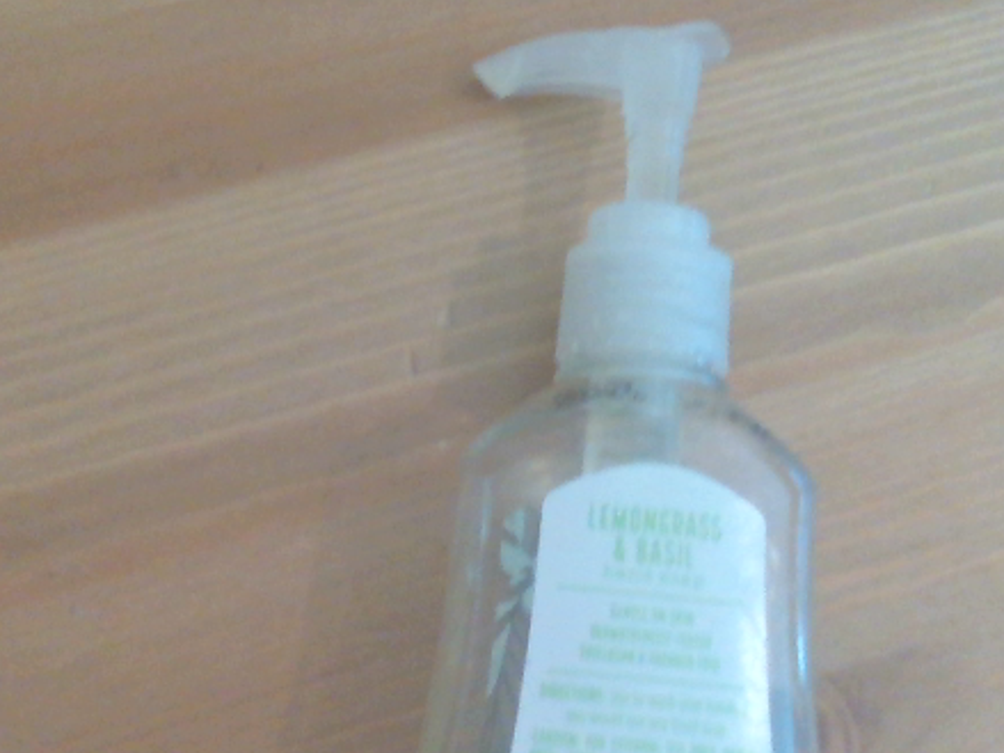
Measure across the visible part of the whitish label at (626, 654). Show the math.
Actual size ~ 3.4 cm
Endpoints: (527, 654), (765, 654)
Size in pixels = 765 - 527 = 238 px
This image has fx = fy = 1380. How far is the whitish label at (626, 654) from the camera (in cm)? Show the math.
Distance = focal length * actual size / size in pixels = 1380 * 3.4 / 238 = 19.7 cm
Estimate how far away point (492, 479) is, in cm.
20.8
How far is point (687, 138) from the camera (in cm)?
25.4
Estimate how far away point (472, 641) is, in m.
0.205
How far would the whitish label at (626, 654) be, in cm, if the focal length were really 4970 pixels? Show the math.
Distance = focal length * actual size / size in pixels = 4970 * 3.4 / 238 = 71.0 cm
